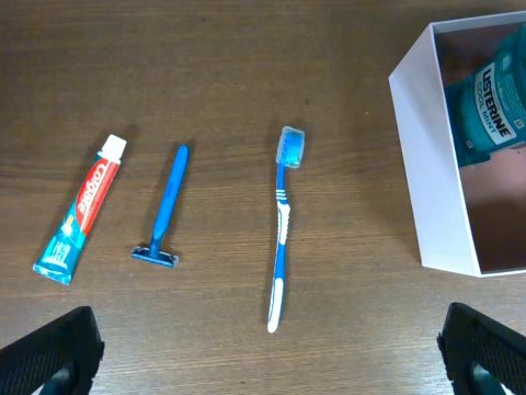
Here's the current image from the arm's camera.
If you nudge a selection box from the mouthwash bottle seen at [519, 104] to the toothpaste tube on this image using arrow keys, do you press right or left?
a: left
b: right
a
In image coordinates where y increases downward, which object has the bigger y value: the toothpaste tube or the mouthwash bottle seen at [519, 104]?
a: the mouthwash bottle
b: the toothpaste tube
b
Would a robot be mistaken if it reported that the toothpaste tube appears left of the mouthwash bottle seen at [519, 104] in the camera image?
a: yes
b: no
b
